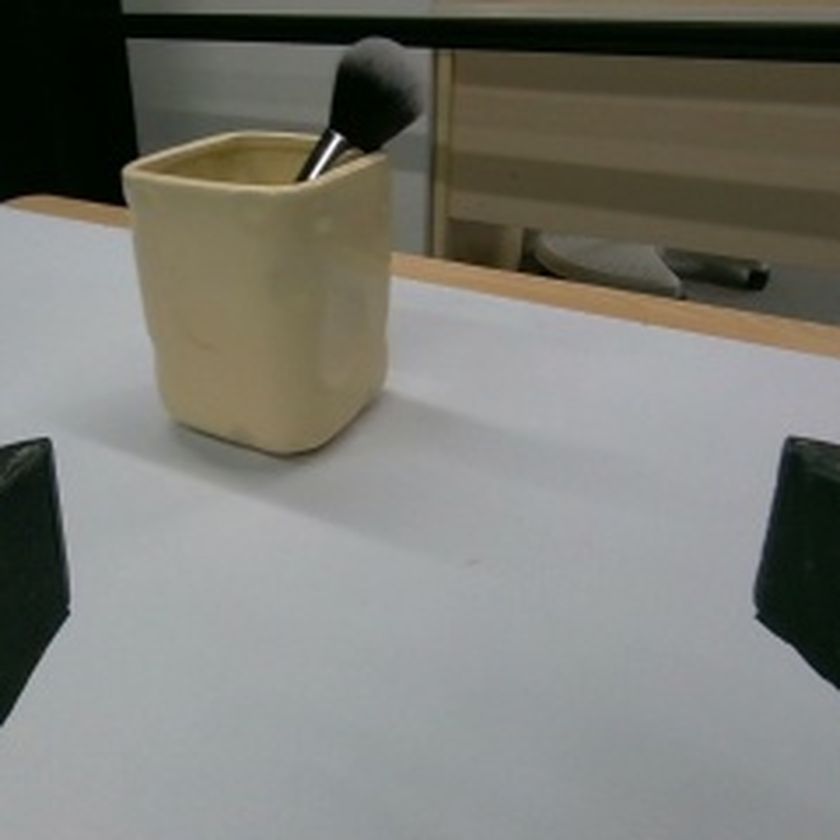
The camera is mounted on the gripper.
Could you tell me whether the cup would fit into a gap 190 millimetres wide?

Yes

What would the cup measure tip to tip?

Roughly 135 millimetres.

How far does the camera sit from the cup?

Roughly 254 millimetres from the viewpoint.

